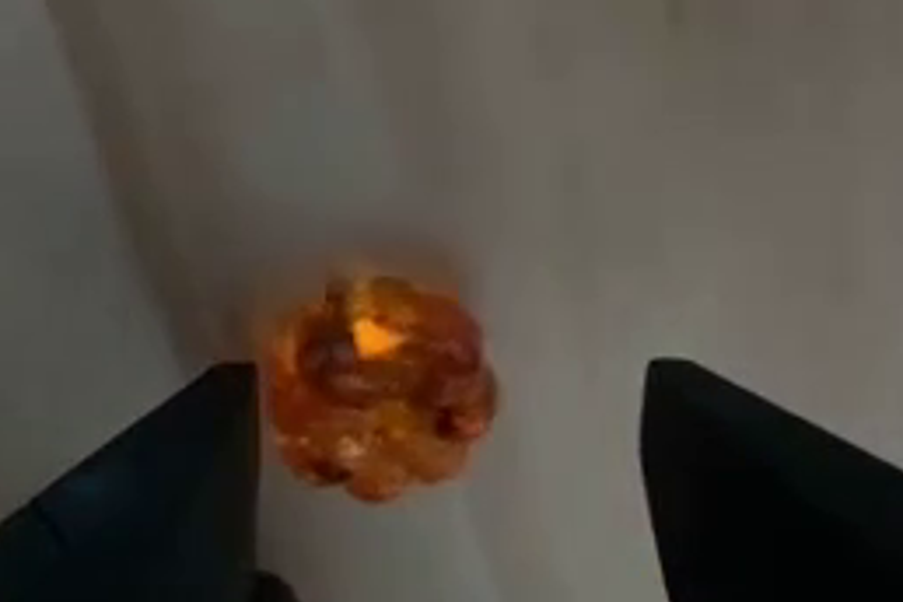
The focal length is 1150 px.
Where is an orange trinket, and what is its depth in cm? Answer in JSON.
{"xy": [379, 390], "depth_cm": 11.3}
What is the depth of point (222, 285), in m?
0.115
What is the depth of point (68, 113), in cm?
10.4
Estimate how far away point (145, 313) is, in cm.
11.6
